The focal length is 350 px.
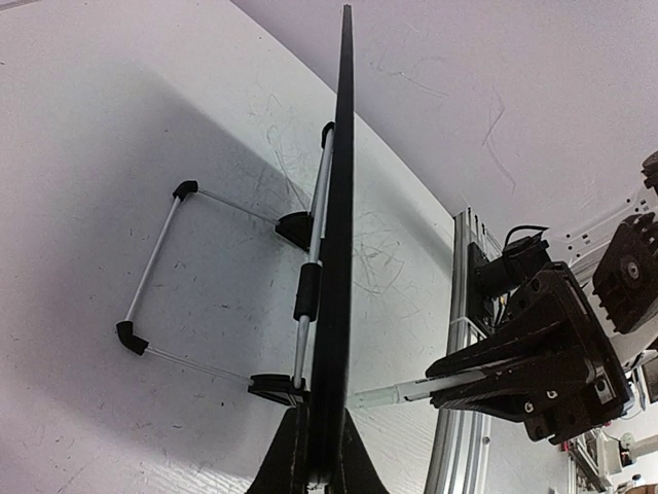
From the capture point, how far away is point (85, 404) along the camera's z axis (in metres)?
0.165

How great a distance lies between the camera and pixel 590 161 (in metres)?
0.544

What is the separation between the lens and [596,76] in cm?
45.1

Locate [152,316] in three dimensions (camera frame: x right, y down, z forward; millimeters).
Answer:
(-118, 53, 224)

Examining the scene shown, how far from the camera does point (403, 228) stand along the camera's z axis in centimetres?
52.1

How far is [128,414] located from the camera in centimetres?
17.9

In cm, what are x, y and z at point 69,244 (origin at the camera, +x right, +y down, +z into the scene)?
(-17.7, 0.3, 20.4)

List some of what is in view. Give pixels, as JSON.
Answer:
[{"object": "wire stand", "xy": [154, 257]}]

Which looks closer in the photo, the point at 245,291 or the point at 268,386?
the point at 268,386

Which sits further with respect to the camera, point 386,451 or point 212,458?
point 386,451

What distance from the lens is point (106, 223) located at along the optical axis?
0.230m

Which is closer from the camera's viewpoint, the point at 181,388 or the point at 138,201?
the point at 181,388

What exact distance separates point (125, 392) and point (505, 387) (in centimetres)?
21.8

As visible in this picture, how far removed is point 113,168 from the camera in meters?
0.254

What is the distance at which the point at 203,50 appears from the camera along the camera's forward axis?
418mm

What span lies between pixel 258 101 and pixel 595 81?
59.6 cm

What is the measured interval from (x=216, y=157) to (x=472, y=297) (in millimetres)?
435

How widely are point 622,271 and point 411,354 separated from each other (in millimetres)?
300
